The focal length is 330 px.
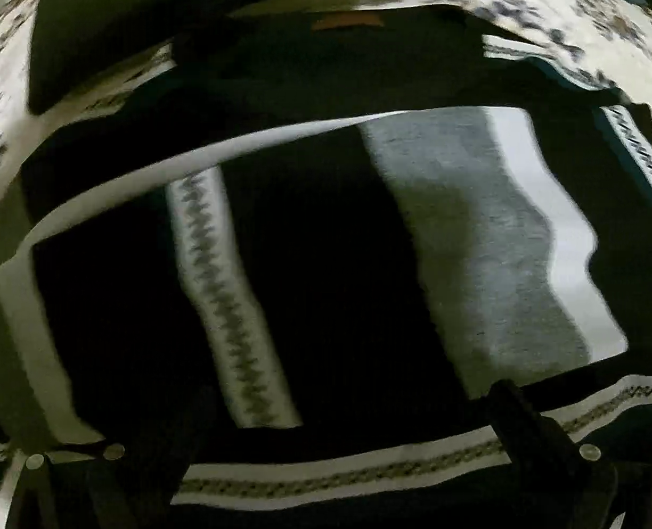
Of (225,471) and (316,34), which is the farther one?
(316,34)

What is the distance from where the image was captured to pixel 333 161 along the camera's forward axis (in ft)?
0.474

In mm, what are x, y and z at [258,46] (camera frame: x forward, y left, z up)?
(167, 45, 136)

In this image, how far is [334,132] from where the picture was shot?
0.148 meters

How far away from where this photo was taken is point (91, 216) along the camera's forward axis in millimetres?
133

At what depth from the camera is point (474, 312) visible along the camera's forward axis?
12.9 cm

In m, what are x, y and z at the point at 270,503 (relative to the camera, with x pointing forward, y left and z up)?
(0.105, 0.025, -0.096)

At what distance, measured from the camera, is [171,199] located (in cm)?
13.7

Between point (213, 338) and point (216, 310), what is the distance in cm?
1.1

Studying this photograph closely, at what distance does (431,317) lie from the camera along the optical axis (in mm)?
129

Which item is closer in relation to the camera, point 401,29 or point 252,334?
point 252,334

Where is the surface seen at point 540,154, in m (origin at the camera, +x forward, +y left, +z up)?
(0.147, -0.119, 0.065)

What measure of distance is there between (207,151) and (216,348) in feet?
0.299

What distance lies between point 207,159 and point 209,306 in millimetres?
69

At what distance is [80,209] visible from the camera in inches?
5.17

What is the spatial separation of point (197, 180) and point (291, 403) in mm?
106

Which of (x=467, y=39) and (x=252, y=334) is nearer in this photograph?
(x=252, y=334)

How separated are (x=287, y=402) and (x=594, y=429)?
159 mm

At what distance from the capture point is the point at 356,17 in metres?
0.181

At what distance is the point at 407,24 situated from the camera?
180 millimetres

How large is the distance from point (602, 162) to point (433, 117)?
0.121 metres
